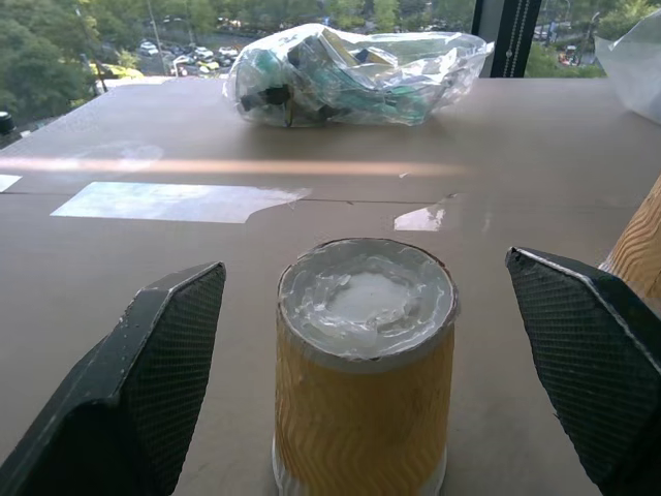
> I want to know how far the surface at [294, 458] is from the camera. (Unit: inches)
About 5 inches.
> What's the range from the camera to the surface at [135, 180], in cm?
About 38 centimeters.
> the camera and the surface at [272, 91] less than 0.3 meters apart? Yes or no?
No.
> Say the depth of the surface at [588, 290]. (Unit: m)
About 0.07 meters.
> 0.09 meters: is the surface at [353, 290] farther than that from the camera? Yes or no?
Yes.
